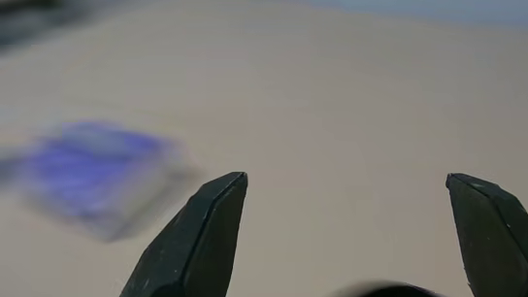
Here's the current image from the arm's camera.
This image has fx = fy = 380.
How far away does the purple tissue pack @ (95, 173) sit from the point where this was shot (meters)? ~0.354 m
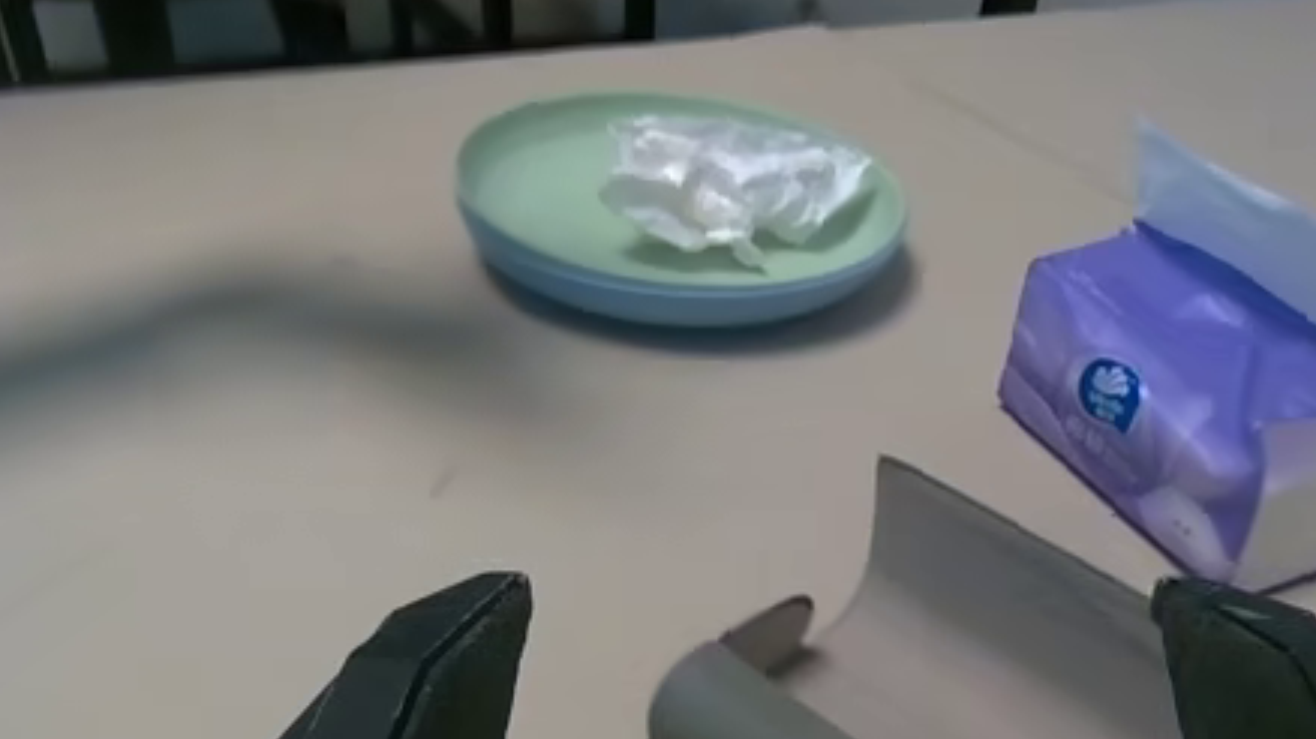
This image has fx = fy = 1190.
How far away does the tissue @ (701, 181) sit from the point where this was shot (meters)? ~0.474 m
